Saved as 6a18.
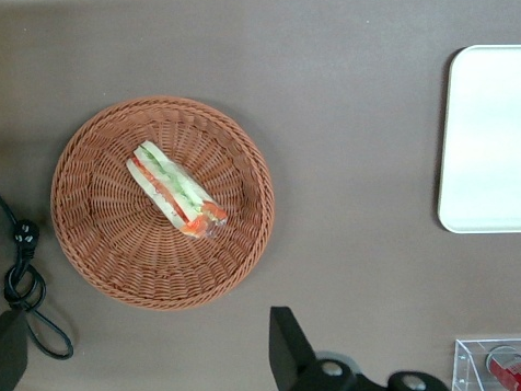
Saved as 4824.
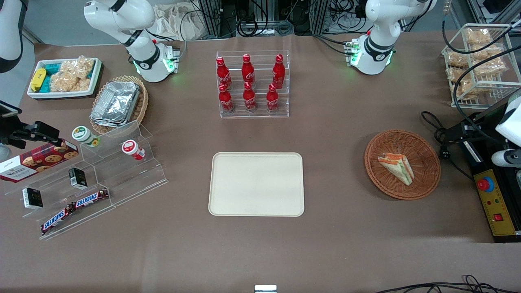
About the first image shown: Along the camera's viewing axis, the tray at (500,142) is 591 mm out.
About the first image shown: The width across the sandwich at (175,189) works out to 52 mm.
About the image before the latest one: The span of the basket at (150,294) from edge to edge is 289 mm.
